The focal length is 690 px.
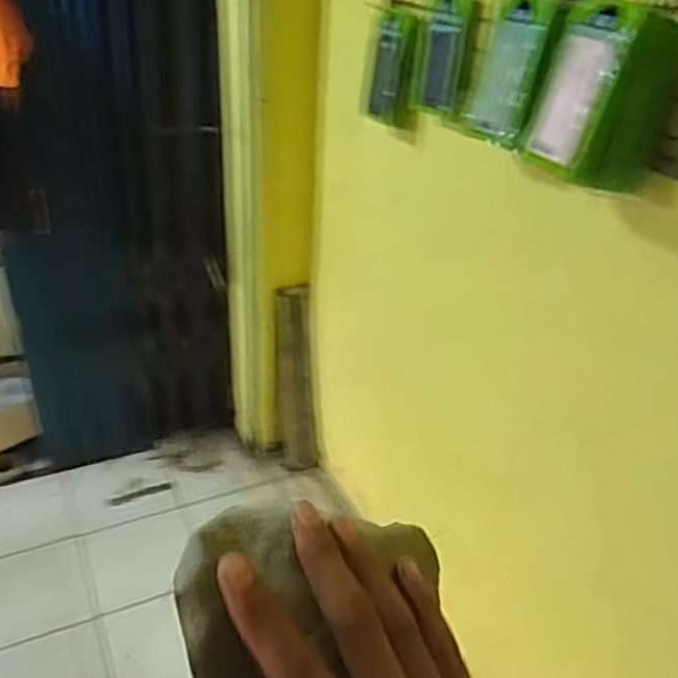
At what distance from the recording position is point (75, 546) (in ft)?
6.61

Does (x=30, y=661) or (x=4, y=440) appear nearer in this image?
(x=30, y=661)

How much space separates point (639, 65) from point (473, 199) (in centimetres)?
58.5

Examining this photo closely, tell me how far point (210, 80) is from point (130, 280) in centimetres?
62.5

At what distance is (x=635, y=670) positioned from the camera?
52.18 inches

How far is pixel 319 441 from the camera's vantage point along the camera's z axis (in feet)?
7.64

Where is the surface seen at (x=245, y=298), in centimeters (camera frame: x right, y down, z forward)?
(-29.6, -12.7, 220.3)

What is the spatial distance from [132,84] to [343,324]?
0.86 meters

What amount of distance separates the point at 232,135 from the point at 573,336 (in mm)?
1142

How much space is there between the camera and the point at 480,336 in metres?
1.59

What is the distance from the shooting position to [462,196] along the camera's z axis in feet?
4.93

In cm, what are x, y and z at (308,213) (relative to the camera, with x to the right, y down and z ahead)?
(-8.9, -37.0, 206.0)

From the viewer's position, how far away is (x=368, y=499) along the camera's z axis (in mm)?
2033

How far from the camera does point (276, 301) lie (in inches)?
86.33

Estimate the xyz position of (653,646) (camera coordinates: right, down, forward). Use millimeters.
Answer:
(602, 588, 1292)

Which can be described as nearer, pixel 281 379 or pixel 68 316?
pixel 68 316

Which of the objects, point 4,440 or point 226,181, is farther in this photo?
point 4,440

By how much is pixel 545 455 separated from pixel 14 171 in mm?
1448

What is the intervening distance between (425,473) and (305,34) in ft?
3.85

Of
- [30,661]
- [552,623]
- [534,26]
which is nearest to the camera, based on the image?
[534,26]

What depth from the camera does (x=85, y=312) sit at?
208.0 centimetres

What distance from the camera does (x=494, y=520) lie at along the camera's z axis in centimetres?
164.0

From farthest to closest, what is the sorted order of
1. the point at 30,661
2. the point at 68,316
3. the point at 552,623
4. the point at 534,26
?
1. the point at 68,316
2. the point at 30,661
3. the point at 552,623
4. the point at 534,26
